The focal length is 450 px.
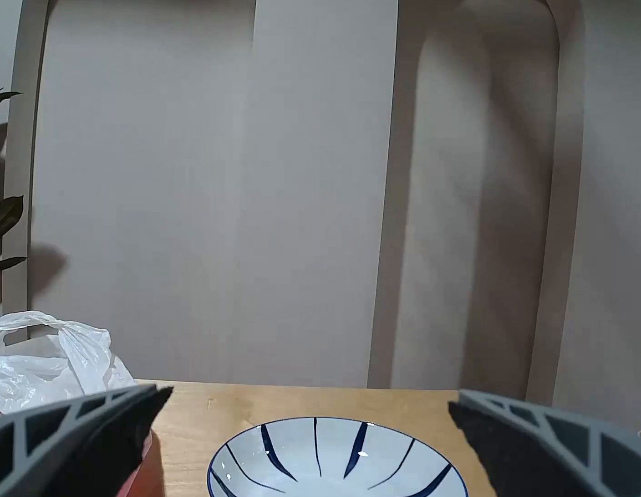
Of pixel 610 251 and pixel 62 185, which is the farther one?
pixel 610 251

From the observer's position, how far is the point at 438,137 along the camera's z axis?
184.3cm

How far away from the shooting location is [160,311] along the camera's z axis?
1.683 meters

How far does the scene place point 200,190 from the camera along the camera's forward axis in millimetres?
1669

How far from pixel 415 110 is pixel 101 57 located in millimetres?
1243

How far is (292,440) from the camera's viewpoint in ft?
1.372

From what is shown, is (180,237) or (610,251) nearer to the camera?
(180,237)

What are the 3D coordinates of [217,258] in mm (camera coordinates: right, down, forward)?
(-394, 36, 1693)

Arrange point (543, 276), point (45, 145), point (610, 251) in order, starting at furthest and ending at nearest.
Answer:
1. point (543, 276)
2. point (610, 251)
3. point (45, 145)

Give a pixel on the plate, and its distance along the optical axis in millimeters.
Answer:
[339,496], 361 millimeters

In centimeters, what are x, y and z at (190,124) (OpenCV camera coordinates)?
(-48.7, -47.1, 164.8)

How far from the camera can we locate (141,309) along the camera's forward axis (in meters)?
1.673

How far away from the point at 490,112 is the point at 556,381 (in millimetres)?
1177

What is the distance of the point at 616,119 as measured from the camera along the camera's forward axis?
174.7 cm

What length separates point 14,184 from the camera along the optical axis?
1444 mm

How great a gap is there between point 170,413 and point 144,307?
128.2cm

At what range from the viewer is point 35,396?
17.50 inches

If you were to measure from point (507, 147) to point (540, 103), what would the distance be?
260 millimetres
